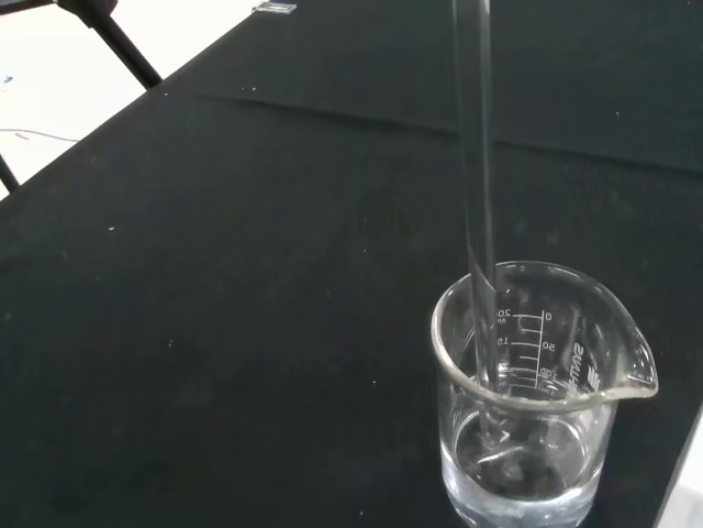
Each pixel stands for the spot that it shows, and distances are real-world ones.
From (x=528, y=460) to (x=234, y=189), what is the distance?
29.8 cm

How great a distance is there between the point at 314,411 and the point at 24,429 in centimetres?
14.8

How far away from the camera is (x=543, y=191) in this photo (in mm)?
439

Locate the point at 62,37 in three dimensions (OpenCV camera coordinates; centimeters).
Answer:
(-103.7, -80.6, 240.2)

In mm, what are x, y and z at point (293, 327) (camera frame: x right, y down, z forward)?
(-34, 35, 375)

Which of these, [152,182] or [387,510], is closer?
[387,510]

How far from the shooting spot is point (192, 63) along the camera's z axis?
63.5 cm

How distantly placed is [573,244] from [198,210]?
248 millimetres

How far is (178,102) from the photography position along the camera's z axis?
0.579 m

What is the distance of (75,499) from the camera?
310 mm

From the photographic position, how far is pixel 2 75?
224.6 cm

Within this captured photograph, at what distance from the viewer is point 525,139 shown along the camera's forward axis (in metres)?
0.486

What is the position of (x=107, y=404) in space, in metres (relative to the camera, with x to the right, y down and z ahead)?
(-0.128, 0.072, 0.349)

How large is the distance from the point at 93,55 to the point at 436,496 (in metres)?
2.309

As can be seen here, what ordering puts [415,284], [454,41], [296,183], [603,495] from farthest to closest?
1. [454,41]
2. [296,183]
3. [415,284]
4. [603,495]

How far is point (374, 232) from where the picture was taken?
427mm

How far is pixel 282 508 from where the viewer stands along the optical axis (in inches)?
11.67

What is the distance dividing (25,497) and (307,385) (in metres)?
0.139

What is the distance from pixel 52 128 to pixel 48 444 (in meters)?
1.822

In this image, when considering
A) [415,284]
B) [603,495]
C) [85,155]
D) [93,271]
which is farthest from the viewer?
[85,155]

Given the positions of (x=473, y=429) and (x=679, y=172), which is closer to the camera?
(x=473, y=429)

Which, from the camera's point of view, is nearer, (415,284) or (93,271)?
(415,284)

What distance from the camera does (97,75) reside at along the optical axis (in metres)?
2.152
